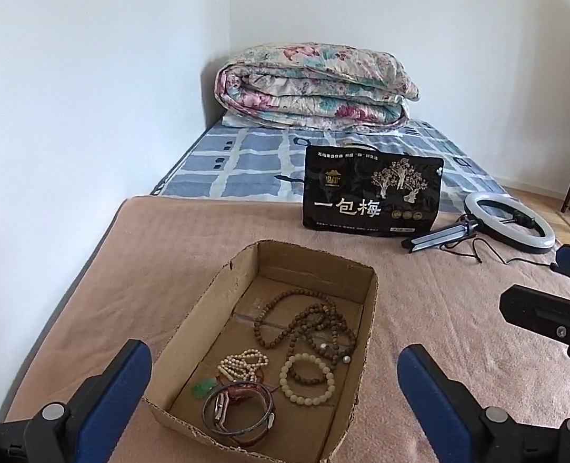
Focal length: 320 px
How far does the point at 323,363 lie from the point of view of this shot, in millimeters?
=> 322 millimeters
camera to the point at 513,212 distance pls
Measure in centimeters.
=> 68.4 centimeters
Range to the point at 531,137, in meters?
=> 1.522 meters
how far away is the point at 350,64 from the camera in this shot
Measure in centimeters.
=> 100.4 centimeters
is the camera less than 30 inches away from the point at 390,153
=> Yes
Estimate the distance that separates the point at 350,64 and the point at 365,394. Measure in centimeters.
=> 103.4 centimeters
